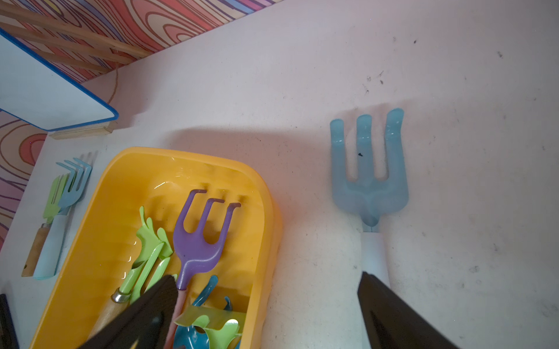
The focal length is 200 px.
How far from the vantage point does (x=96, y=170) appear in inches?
14.35

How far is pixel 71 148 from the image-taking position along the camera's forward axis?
425 millimetres

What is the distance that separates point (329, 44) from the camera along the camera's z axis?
27.1 centimetres

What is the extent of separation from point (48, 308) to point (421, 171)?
1.349 feet

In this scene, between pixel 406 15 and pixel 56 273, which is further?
pixel 56 273

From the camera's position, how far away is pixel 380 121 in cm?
21.7

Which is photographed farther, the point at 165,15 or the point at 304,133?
the point at 165,15

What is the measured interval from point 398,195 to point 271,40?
0.278m

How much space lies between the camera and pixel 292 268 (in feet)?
0.661

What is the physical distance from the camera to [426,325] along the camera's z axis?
0.215 feet

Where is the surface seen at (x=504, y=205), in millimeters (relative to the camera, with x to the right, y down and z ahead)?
(180, 23, 166)

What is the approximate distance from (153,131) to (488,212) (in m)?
0.443

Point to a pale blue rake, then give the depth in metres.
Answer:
(367, 186), 0.196 metres

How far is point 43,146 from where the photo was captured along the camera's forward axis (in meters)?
0.476

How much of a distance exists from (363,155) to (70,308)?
14.60 inches

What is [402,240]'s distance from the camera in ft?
0.590

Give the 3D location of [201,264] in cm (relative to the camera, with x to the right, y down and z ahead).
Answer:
(-8.7, 9.3, 21.4)

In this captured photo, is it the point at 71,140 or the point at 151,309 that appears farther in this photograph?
the point at 71,140
